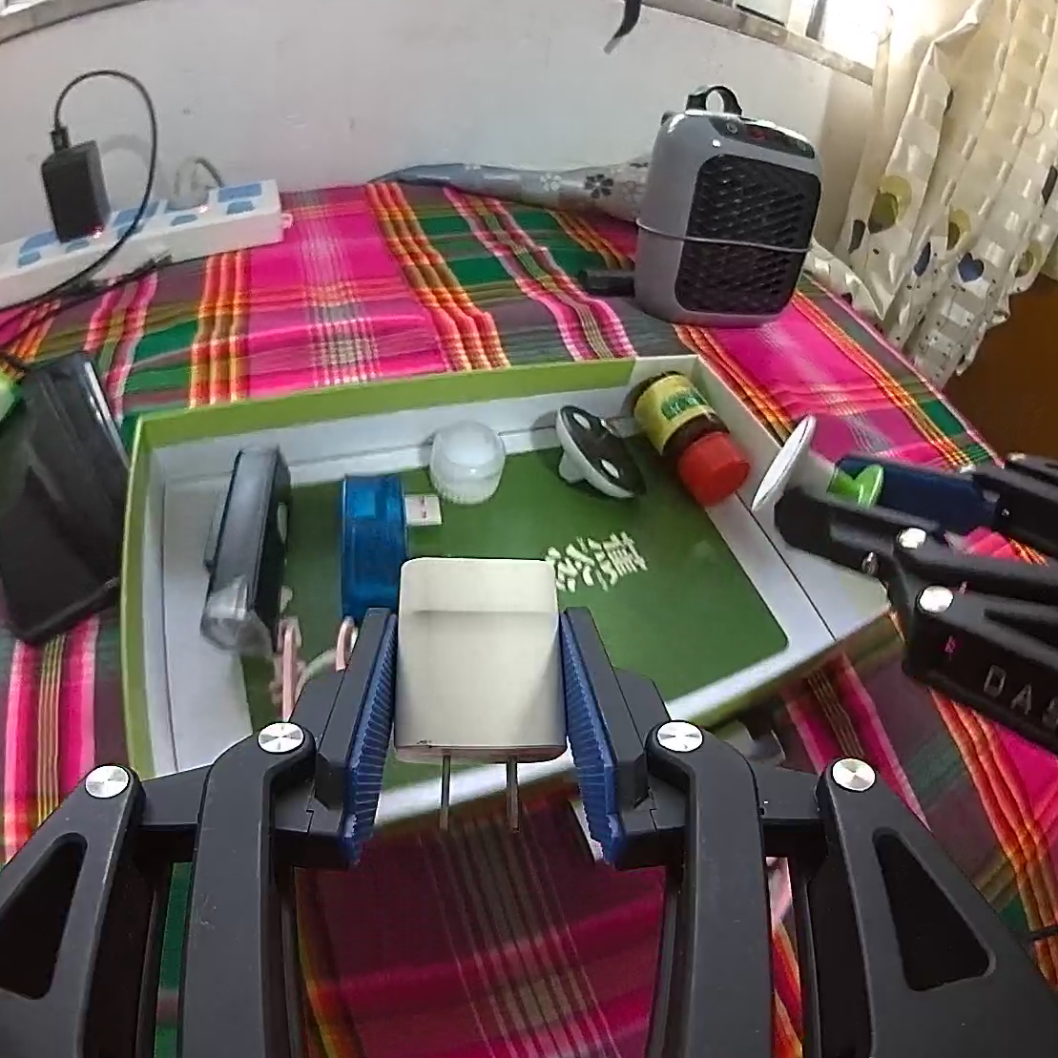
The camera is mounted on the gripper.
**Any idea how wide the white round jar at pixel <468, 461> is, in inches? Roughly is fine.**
1 in

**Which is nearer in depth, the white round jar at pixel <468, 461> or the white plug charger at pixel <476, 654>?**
The white plug charger

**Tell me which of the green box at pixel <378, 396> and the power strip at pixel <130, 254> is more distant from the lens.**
The power strip

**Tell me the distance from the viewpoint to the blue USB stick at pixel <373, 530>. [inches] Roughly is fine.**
7 in

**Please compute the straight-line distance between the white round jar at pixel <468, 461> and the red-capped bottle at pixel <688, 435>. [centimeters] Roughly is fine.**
9 cm

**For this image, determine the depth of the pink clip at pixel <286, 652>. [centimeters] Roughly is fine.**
15 cm

